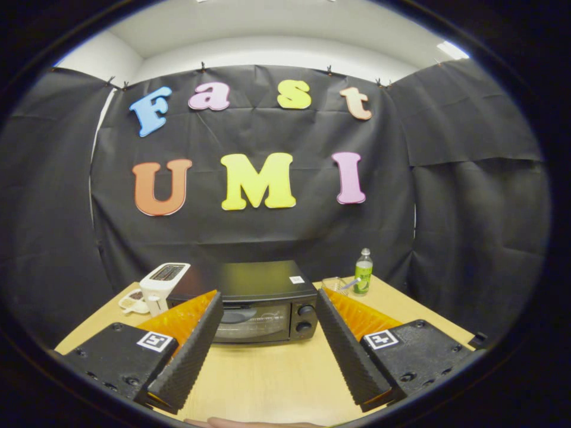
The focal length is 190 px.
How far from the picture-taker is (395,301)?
536 millimetres

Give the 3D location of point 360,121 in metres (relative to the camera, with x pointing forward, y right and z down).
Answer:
(0.949, 0.460, -0.628)

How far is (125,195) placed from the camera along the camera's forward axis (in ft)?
2.27

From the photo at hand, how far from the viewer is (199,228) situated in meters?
0.81

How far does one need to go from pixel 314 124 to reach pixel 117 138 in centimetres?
111.1

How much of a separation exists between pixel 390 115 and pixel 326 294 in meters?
1.36

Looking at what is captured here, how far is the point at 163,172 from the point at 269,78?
0.86 metres

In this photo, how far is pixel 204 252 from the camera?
814mm

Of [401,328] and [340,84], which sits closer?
[401,328]

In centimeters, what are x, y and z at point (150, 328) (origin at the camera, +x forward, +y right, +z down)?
(6.5, -7.2, 7.2)

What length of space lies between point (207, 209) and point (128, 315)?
63.6 centimetres

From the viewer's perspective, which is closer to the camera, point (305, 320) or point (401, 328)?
point (401, 328)

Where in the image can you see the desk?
[270, 380]

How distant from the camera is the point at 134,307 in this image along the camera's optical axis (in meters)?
0.41

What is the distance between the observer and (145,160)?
2.395ft

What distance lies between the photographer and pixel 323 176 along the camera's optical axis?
92.0cm

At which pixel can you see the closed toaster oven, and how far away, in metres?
(255, 300), 0.346 metres

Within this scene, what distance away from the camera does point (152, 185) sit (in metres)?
0.75
